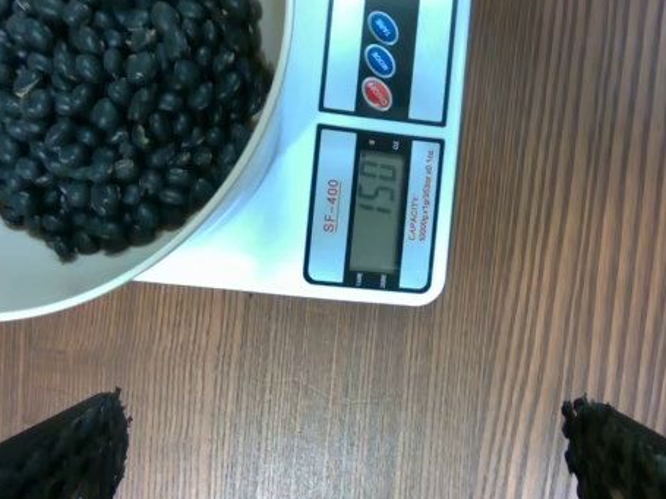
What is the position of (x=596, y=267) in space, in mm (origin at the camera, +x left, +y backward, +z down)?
(-122, -212, 8)

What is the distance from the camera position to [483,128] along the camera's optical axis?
0.22m

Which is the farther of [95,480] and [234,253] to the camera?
[234,253]

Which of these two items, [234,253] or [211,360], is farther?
[211,360]

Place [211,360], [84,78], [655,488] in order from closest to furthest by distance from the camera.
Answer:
[655,488]
[84,78]
[211,360]

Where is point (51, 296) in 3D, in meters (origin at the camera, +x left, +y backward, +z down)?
(0.079, -0.137, 0.013)

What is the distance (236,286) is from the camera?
20.5cm

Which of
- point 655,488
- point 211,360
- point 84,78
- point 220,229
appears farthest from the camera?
point 211,360

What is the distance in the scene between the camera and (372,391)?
0.22 m

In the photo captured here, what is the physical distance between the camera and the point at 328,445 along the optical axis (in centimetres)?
22.3

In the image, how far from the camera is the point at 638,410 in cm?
21.1

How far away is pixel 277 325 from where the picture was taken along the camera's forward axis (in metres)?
0.22

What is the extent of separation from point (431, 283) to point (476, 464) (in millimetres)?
91

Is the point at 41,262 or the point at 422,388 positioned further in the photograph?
the point at 422,388

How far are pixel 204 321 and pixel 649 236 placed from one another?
0.21m

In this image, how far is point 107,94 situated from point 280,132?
0.07 metres

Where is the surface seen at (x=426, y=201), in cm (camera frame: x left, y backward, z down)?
(-4.1, -20.4, -2.1)

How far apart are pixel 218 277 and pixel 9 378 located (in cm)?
12.2

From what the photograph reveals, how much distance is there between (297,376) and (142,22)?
15.7 cm

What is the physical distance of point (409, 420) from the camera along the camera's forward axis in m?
0.22

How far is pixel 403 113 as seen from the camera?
20.3cm

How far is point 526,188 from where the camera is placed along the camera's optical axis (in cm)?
21.5

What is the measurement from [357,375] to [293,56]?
0.14 m
